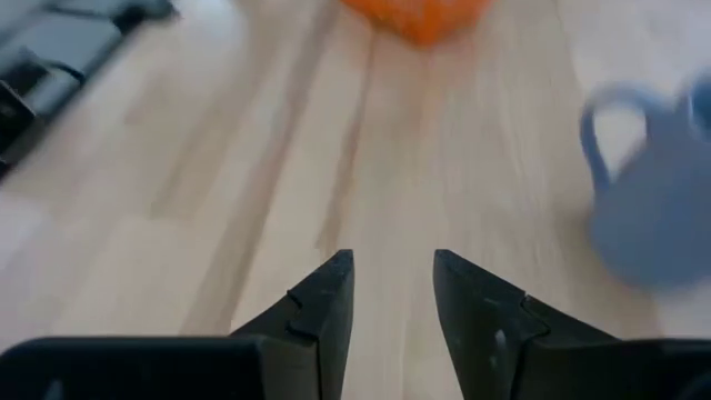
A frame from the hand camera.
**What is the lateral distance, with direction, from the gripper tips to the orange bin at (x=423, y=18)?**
4.8cm right

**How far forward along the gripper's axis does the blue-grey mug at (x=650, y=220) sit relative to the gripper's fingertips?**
6.8cm

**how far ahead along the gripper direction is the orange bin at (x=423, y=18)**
26.0cm

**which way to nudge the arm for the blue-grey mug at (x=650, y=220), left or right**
Right

